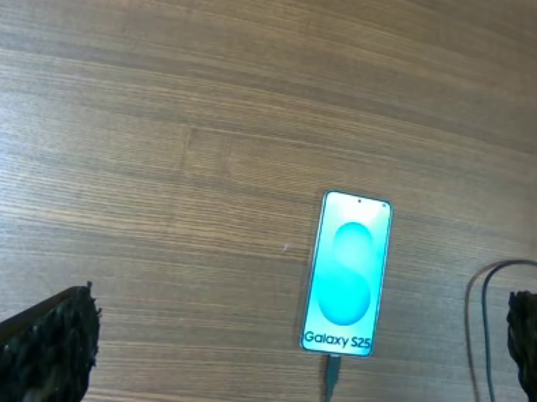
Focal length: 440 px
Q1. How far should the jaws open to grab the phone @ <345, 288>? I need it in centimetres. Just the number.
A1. 7

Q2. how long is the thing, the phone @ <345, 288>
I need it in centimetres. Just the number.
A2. 14

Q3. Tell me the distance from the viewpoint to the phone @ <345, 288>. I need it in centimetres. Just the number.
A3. 41

